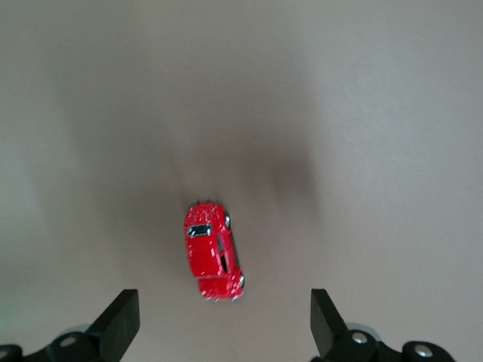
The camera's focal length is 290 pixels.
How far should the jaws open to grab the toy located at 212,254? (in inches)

1.5

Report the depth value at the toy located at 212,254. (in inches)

8.9

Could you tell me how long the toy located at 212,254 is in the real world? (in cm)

8.4

